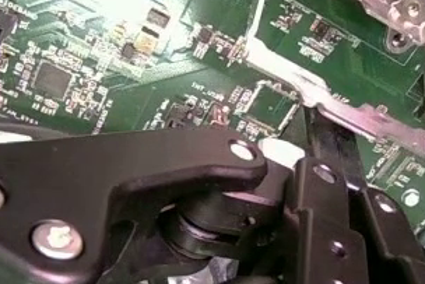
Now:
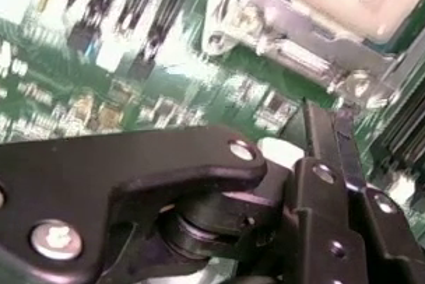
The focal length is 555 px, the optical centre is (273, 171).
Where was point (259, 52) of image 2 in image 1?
out of view
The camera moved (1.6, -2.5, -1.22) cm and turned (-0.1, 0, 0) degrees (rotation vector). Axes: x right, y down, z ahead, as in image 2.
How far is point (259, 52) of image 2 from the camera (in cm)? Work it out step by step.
Same point in image 1: out of view, so can't triangulate
Depth ≈ 18.9 cm
